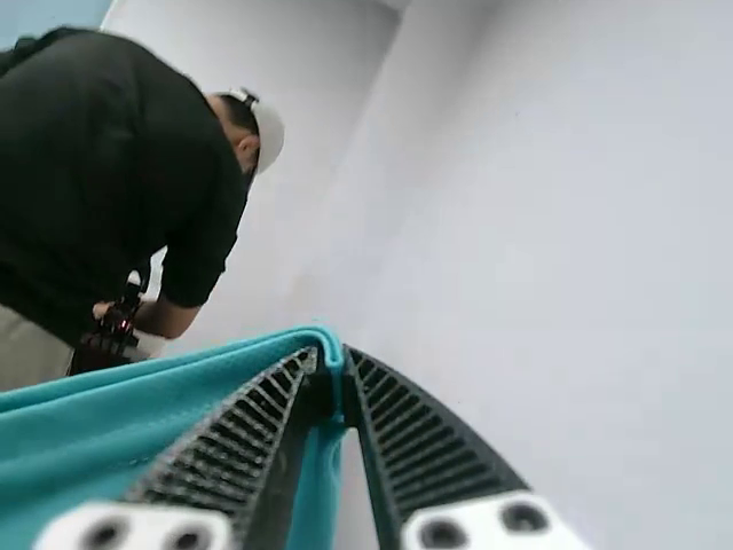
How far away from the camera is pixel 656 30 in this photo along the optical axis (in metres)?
0.754

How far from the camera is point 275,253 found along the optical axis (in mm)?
1674

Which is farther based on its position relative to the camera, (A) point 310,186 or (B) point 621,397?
(A) point 310,186

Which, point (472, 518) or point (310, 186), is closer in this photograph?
point (472, 518)

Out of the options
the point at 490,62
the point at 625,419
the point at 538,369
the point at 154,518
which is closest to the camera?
the point at 154,518

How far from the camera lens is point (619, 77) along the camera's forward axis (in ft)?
2.564

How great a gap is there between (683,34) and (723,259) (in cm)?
36.0

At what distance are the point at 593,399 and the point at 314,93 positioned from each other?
1.405 metres

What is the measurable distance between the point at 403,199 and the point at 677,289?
0.731 meters

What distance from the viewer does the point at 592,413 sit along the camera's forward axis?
59.4 centimetres

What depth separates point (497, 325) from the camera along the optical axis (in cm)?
79.4

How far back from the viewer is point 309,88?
1.720m

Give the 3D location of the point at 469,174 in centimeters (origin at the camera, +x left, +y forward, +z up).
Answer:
(-21.6, 102.9, 18.6)

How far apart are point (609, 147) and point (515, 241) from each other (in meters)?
0.190

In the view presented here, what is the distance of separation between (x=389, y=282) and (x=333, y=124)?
81.3 centimetres

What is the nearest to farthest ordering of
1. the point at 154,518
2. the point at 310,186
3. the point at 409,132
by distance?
the point at 154,518 → the point at 409,132 → the point at 310,186

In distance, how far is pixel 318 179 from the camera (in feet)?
5.657

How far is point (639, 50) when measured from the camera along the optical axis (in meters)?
0.768

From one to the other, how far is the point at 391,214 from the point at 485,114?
1.046 feet

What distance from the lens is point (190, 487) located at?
0.084 m

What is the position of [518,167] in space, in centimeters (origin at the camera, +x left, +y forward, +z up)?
(-27.5, 90.7, 17.6)

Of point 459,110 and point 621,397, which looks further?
point 459,110

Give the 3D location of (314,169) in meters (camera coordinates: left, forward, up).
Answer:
(0.151, 1.720, 0.330)
